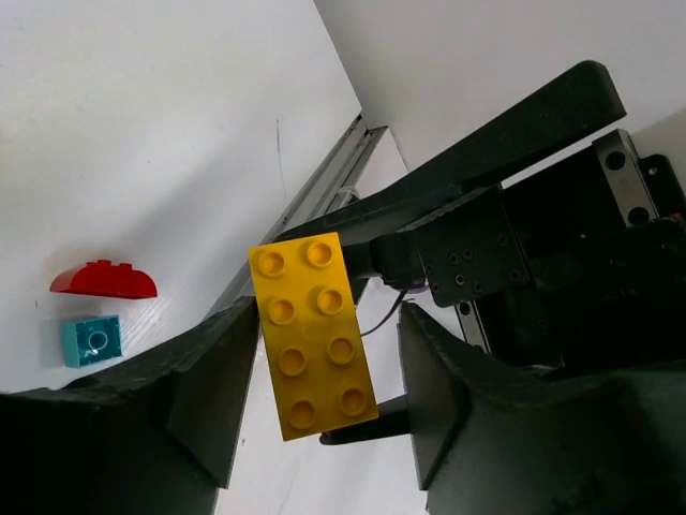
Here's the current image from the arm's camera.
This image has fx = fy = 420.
The span of the yellow brick from edge to edge is 0.03 metres.
The length of the yellow brick is about 0.06 metres.
